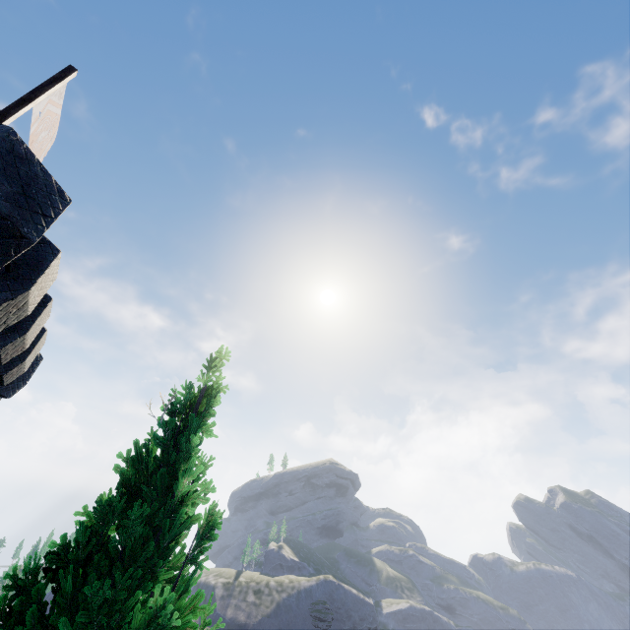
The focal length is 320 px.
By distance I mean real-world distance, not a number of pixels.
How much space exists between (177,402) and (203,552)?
61.5 inches

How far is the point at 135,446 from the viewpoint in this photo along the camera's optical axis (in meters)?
3.47

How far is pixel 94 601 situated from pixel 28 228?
5559mm

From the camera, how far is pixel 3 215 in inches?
190

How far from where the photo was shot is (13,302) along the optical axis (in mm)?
6418

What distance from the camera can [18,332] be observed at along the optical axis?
812cm

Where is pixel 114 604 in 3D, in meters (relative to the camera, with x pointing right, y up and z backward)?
(-1.40, -2.03, -2.21)

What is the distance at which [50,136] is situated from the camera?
8.98 metres

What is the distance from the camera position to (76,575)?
97.6 inches

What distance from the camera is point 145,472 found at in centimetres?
345

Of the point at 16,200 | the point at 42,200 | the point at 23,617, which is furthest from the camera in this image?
the point at 42,200

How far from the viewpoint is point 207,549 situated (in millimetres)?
3195

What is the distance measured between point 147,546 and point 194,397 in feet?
5.50

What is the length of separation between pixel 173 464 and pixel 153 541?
2.93 ft

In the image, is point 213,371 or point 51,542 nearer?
point 51,542

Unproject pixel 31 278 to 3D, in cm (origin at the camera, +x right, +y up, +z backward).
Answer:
(-595, 78, -662)

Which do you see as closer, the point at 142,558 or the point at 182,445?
the point at 142,558

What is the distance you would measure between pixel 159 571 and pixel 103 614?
503mm

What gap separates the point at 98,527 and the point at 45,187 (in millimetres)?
5616

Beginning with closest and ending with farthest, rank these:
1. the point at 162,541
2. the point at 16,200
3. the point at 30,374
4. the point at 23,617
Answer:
the point at 23,617 → the point at 162,541 → the point at 16,200 → the point at 30,374

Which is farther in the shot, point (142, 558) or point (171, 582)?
point (171, 582)

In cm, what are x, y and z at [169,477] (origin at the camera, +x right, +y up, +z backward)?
(-154, -173, -335)

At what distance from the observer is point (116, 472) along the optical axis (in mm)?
3305
